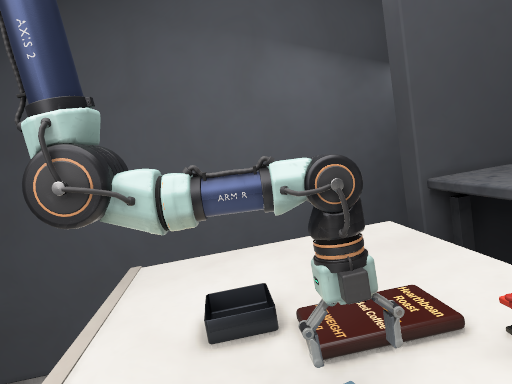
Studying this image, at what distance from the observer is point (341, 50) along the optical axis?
2.103 metres

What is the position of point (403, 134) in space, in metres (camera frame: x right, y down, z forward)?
(0.590, -0.230, 1.459)

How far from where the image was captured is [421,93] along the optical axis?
137.1cm

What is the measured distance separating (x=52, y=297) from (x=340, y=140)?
187.6 centimetres

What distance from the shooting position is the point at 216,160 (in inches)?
81.96

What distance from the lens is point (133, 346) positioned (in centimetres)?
74.4

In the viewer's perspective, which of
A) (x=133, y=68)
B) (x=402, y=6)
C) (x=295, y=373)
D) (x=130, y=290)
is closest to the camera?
(x=295, y=373)

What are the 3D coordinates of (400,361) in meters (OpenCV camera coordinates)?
(0.221, 0.259, 0.557)

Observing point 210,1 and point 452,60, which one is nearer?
point 452,60

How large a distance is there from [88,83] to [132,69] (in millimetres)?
246

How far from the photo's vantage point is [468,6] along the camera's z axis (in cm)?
136.0

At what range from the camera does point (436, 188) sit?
1.352 metres

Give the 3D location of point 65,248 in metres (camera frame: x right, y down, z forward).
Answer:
(-1.063, 0.315, 2.034)

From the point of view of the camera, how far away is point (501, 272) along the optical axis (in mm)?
807

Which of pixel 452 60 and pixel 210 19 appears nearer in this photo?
pixel 452 60

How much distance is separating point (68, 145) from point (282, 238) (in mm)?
1831

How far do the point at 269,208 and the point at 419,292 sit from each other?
17.48 inches

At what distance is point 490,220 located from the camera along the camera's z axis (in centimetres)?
145.1

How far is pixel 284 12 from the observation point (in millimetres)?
2048

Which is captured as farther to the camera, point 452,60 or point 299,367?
point 452,60

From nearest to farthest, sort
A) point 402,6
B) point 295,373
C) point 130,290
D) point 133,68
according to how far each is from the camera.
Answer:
point 295,373 → point 130,290 → point 402,6 → point 133,68

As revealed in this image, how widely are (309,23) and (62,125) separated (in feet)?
6.419

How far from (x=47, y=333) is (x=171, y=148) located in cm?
126.3
